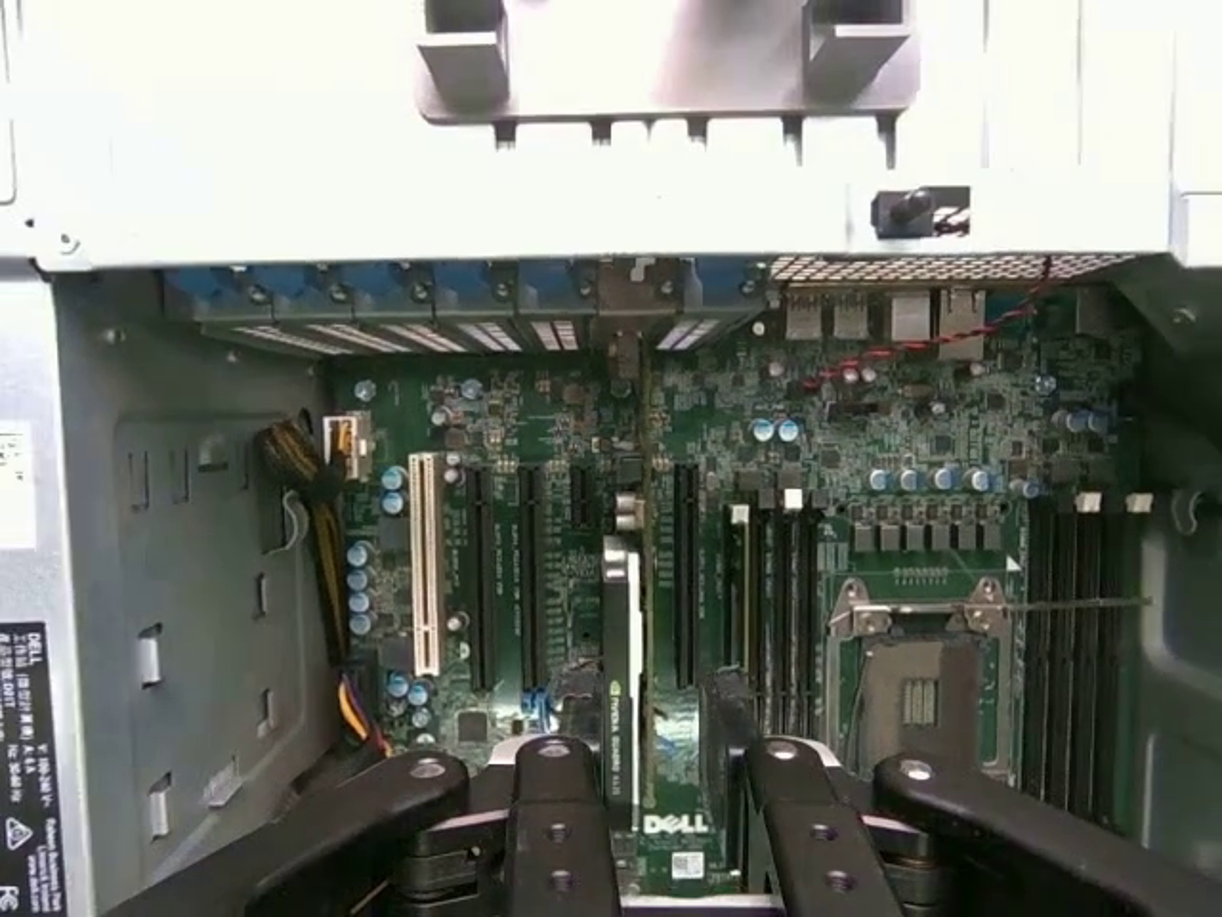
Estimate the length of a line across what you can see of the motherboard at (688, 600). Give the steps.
True size ≈ 30.7 cm
Opposite edges: (354, 653), (1108, 534)
Size in the image = sqrt((1108 - 354)^2 + (653 - 534)^2) = 763 px
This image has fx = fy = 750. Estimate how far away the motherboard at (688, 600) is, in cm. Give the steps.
Distance = focal length * true size / size in the image = 750 * 30.7 / 763 = 30.2 cm
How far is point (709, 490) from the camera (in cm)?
30.1
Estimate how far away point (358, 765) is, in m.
0.244
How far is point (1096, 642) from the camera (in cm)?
30.5
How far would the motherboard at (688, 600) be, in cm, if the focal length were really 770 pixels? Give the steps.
Distance = focal length * true size / size in the image = 770 * 30.7 / 763 = 31.0 cm
